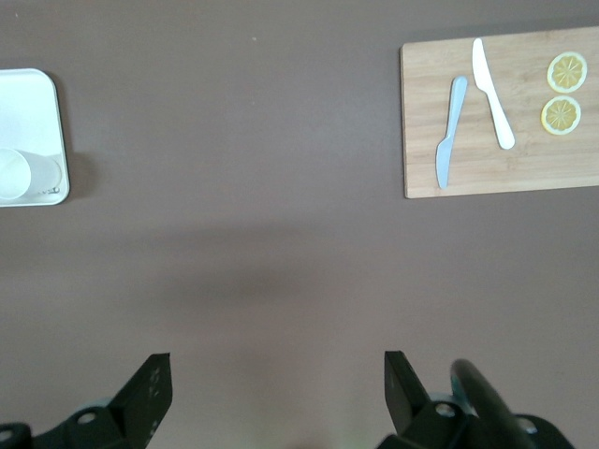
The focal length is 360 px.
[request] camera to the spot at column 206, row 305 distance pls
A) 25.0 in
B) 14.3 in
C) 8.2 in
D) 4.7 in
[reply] A) 25.0 in
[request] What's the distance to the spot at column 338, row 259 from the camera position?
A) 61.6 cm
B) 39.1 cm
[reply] A) 61.6 cm
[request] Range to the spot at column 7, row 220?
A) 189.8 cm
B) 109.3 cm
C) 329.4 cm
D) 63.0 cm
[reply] D) 63.0 cm
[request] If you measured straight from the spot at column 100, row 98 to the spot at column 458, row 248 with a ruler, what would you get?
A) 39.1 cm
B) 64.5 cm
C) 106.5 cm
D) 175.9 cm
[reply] B) 64.5 cm
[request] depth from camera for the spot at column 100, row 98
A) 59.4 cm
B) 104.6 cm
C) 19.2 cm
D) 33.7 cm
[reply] A) 59.4 cm
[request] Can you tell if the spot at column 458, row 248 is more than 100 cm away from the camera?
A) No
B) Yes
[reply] A) No
